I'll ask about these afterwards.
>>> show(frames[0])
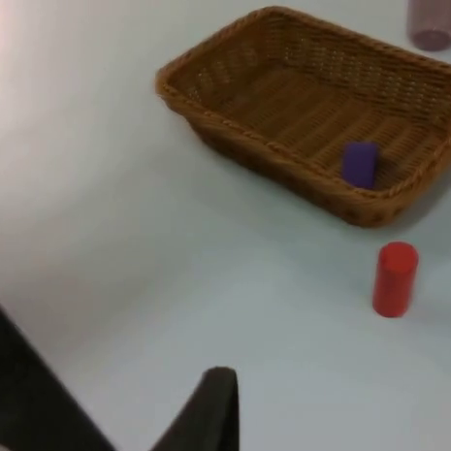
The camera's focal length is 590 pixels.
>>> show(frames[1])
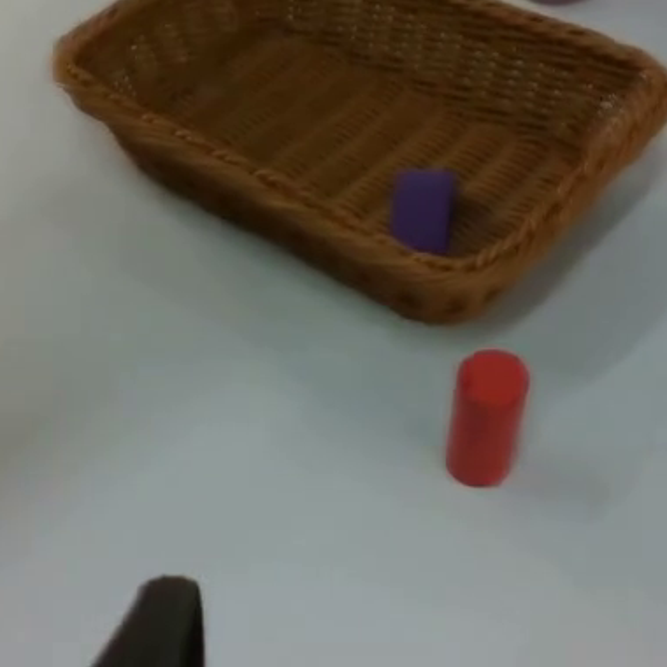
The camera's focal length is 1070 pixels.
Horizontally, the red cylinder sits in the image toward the right.
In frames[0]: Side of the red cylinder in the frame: right.
